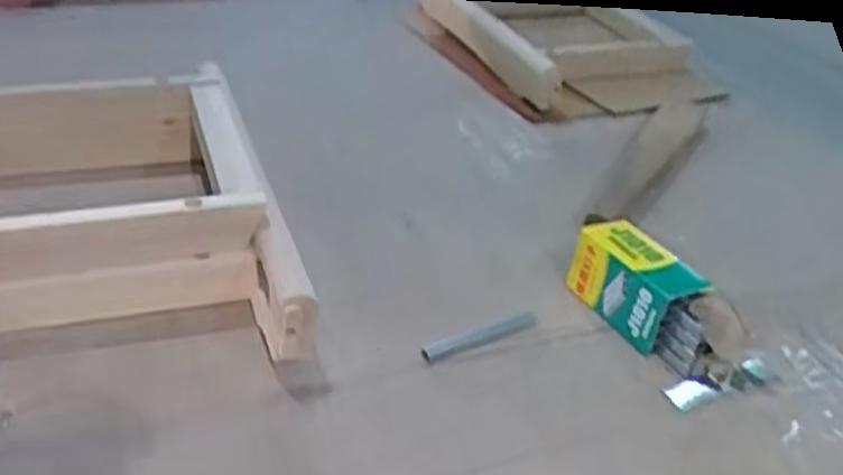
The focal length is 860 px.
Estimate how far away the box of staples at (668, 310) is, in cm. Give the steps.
Edge pixels: (578, 232), (740, 358)
Real size ≈ 17.8 cm
Size in the image = √((740 - 578)² + (358 - 232)²) = 205 px
Distance from the camera = focal length · real size / size in the image = 860 · 17.8 / 205 = 74.7 cm
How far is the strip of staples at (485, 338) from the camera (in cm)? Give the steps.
Edge pixels: (422, 356), (535, 317)
Real size ≈ 10.2 cm
Size in the image = √((535 - 422)² + (356 - 317)²) = 120 px
Distance from the camera = focal length · real size / size in the image = 860 · 10.2 / 120 = 73.1 cm
